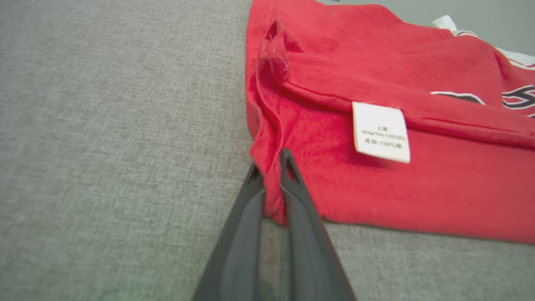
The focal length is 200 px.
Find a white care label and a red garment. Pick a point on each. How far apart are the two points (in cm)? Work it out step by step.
White care label: pixel (379, 128), depth ≈ 10.3 cm
Red garment: pixel (472, 139), depth ≈ 11.9 cm
Gap across the image ≈ 6.9 cm
Depth gap = 11.9 − 10.3 = 1.6 cm
Straight-line distance = √(gap across the image² + depth gap²) = √(6.9² + 1.6²) = 7.1 cm
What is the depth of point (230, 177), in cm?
8.9
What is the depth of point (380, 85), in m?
0.123
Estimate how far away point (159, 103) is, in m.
0.103
